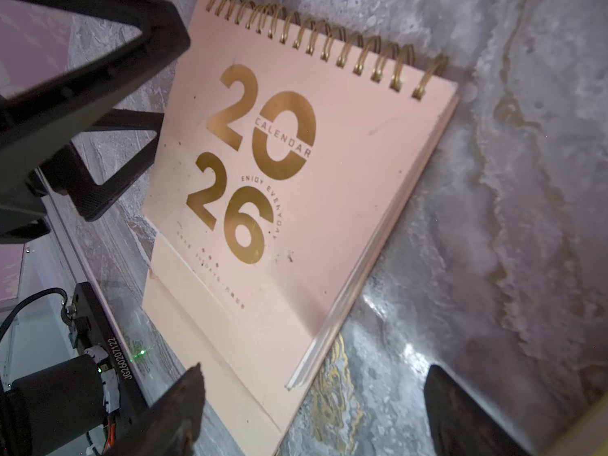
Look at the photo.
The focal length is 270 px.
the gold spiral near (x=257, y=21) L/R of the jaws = left
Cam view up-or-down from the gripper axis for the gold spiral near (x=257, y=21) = up
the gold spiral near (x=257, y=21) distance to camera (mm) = 134
